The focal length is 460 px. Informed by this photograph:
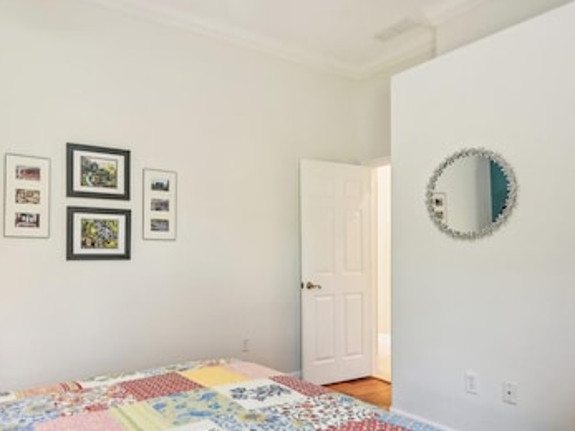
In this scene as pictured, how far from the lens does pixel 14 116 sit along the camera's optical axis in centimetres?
257

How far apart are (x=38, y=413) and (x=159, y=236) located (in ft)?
5.88

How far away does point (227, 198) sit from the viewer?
3510 millimetres

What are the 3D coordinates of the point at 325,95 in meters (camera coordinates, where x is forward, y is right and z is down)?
(4.22, 0.30, -1.02)

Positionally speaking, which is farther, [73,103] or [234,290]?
[234,290]

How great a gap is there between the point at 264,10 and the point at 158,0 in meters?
0.73

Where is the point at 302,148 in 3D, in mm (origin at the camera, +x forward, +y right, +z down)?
(4019, 98, -548)

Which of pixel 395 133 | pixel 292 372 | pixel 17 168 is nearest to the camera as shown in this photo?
pixel 17 168

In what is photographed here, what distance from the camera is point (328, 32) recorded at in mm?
3728

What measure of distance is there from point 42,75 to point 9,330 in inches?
59.8

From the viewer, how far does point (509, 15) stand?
323 centimetres

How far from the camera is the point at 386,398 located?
365 centimetres

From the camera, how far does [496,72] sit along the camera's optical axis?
8.90 ft

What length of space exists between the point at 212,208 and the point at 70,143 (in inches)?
43.0

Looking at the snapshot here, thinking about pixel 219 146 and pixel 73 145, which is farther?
pixel 219 146

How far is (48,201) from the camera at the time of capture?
265 cm

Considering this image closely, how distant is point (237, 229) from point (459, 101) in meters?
1.69

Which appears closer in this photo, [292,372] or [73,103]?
[73,103]

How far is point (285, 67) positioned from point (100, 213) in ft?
6.52

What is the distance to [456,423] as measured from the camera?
277cm

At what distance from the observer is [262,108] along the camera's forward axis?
3.77 meters

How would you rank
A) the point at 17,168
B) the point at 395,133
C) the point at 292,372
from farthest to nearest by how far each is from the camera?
the point at 292,372, the point at 395,133, the point at 17,168

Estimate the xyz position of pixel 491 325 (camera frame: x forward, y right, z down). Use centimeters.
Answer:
(265, 109, 61)
